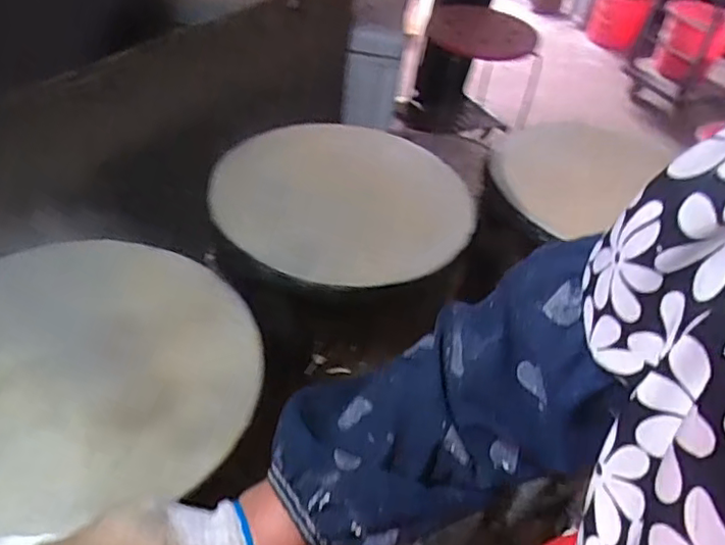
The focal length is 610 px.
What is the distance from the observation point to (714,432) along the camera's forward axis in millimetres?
225

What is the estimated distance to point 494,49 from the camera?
6.204ft

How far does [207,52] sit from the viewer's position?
1162 mm

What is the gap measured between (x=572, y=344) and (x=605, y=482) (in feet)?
0.224

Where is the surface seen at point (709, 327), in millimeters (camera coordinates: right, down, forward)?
(134, 21, 241)

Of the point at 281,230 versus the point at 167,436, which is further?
the point at 281,230

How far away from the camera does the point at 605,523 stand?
28.5 cm

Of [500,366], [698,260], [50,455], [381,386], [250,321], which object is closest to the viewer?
[698,260]

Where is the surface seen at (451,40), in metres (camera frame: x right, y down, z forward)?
(0.256, -0.675, 1.785)

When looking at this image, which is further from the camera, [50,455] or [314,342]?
[314,342]

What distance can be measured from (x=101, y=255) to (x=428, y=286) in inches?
16.45

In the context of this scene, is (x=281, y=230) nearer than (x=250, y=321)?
No

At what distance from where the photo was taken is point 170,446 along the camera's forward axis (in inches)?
22.53

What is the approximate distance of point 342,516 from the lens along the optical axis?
0.365m

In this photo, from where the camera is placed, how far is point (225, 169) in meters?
0.924

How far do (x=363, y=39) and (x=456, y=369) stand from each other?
57.50 inches

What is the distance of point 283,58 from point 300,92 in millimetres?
118

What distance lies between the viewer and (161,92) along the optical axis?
1.130m

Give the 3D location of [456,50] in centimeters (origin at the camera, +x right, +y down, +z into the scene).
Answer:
(27.9, -66.6, 184.2)

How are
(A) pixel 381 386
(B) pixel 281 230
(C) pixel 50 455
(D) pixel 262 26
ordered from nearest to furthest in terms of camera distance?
(A) pixel 381 386
(C) pixel 50 455
(B) pixel 281 230
(D) pixel 262 26

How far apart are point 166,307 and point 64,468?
205 millimetres

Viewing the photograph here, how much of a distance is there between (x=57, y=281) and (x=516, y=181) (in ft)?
2.392

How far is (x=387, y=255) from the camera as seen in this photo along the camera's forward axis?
0.856 metres
